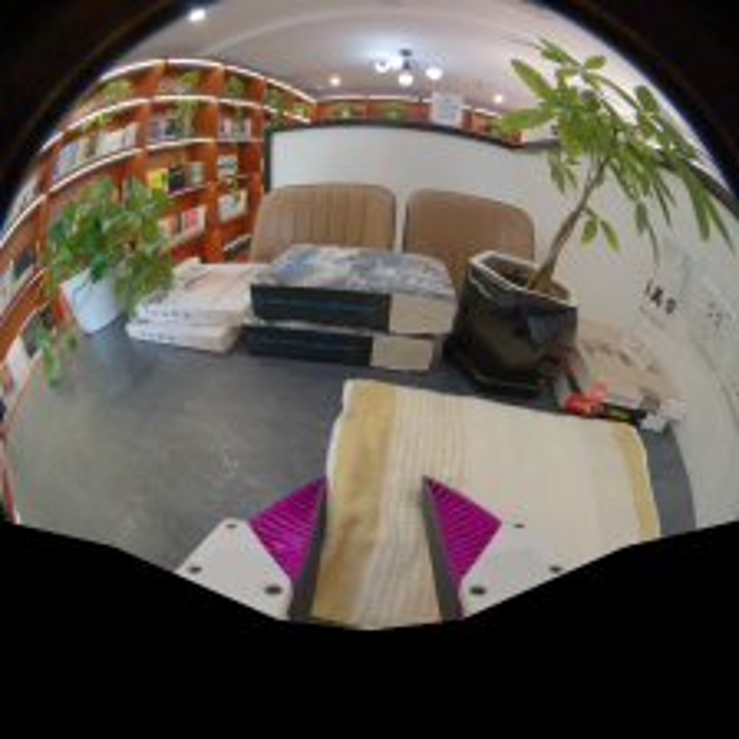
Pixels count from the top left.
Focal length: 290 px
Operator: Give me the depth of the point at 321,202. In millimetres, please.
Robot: About 684 mm.
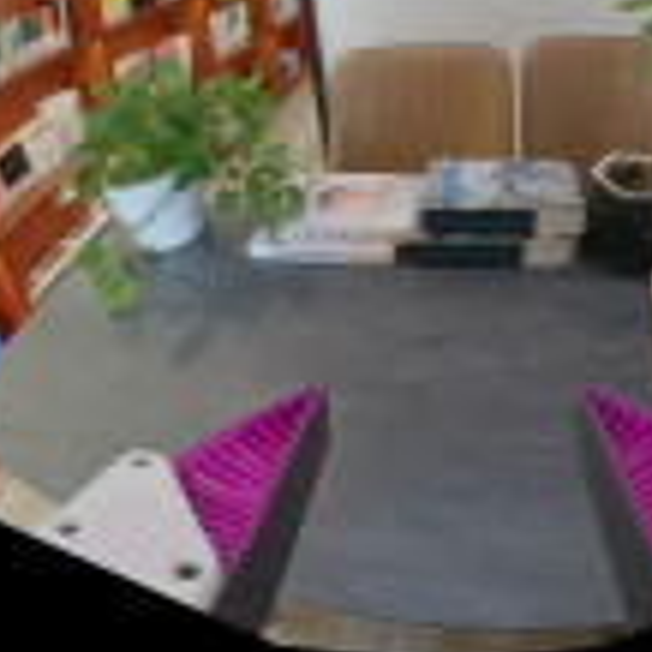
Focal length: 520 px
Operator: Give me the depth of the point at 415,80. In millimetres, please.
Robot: About 1023 mm.
